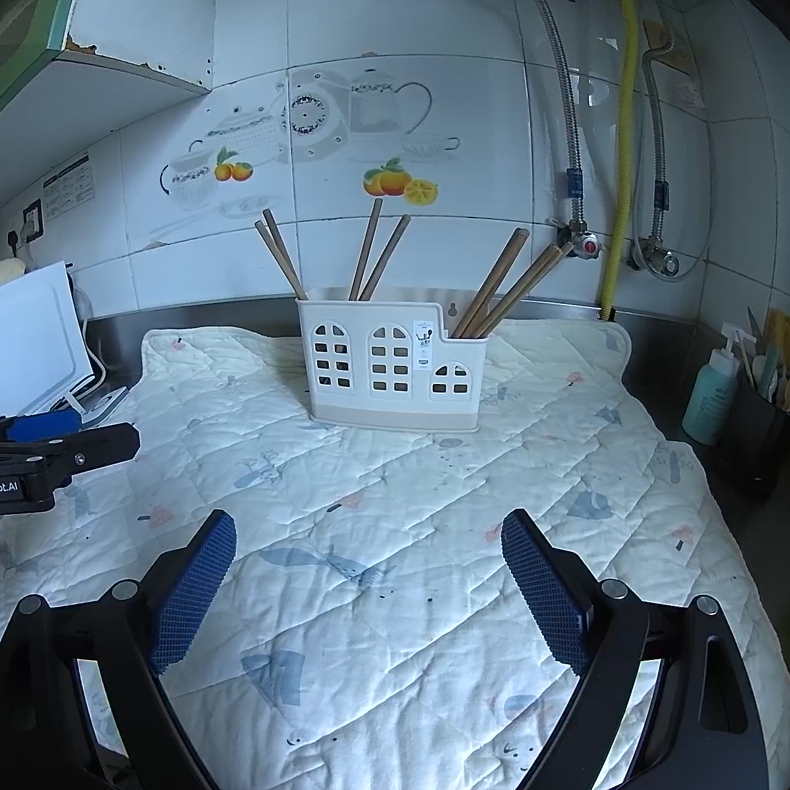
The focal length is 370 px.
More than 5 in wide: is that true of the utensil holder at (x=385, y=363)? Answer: yep
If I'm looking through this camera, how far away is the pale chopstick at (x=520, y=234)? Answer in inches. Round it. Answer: 10 in.
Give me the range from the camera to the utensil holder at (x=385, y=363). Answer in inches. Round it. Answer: I'd estimate 15 in.
